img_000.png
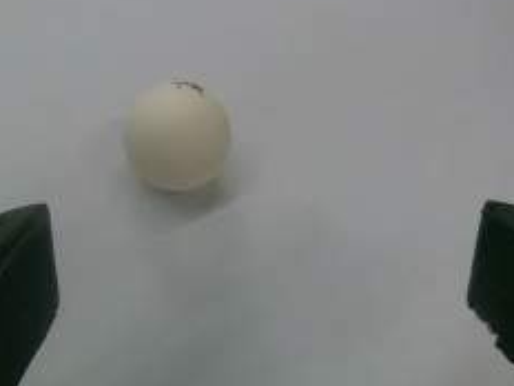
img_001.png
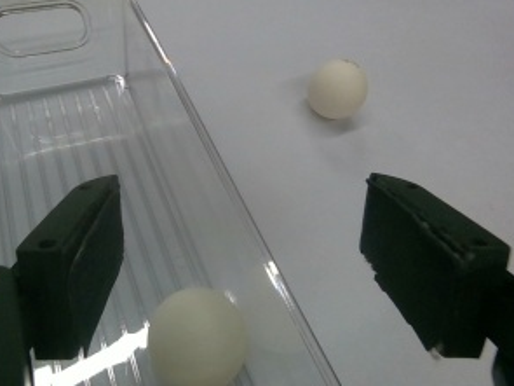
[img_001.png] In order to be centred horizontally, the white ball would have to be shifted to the left.
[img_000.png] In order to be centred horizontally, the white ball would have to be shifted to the right.
